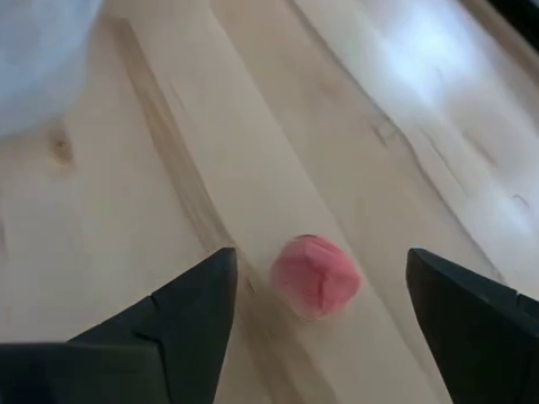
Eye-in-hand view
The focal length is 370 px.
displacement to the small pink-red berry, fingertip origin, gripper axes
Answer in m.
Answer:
0.004 left; 0.010 down; 0.008 forward
